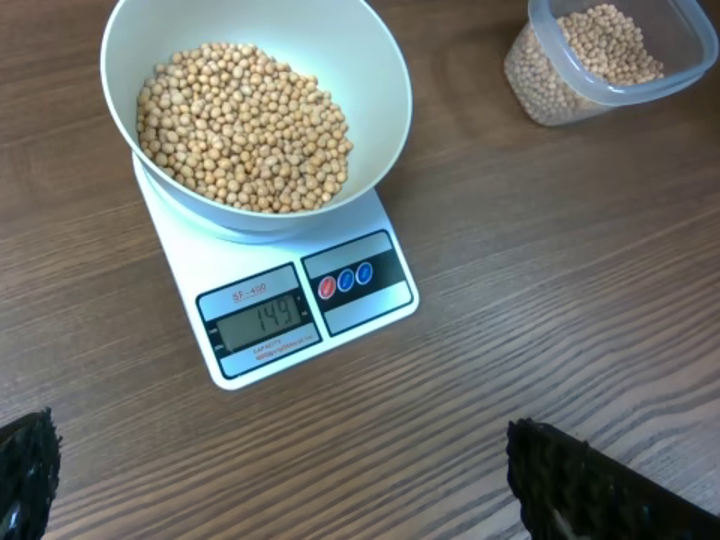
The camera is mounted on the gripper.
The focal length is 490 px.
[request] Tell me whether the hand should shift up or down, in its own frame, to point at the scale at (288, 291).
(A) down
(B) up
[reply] A
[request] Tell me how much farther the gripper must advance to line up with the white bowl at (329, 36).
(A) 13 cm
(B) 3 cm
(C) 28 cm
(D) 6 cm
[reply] C
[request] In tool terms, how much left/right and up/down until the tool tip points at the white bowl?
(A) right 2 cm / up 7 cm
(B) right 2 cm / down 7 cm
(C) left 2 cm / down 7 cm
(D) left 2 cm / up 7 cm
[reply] A
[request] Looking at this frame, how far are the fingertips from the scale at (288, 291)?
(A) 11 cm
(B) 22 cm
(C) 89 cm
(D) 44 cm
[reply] B
